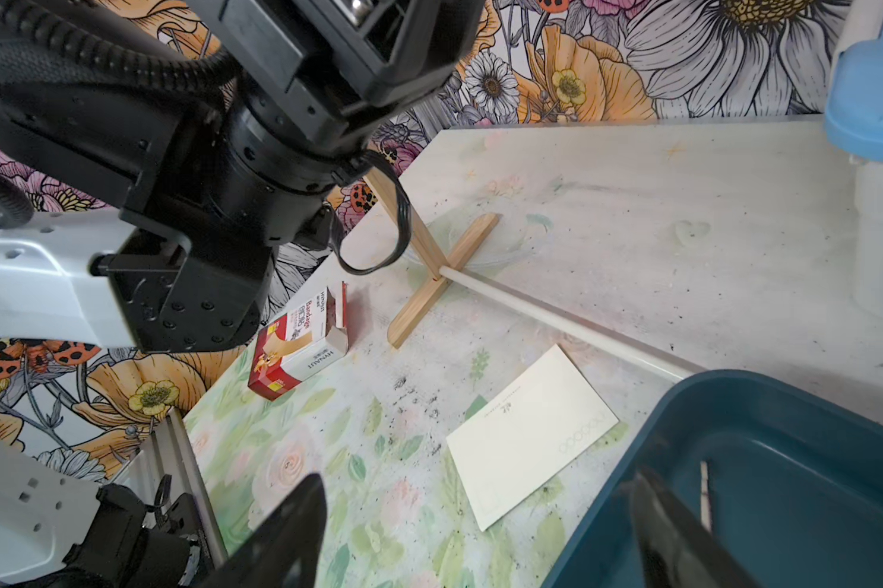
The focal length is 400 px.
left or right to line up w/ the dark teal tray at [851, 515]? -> The lateral correction needed for the dark teal tray at [851, 515] is to the right.
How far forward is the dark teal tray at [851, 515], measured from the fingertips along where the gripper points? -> Along where the gripper points, the separation between its tips and the dark teal tray at [851, 515] is 8.9 cm.
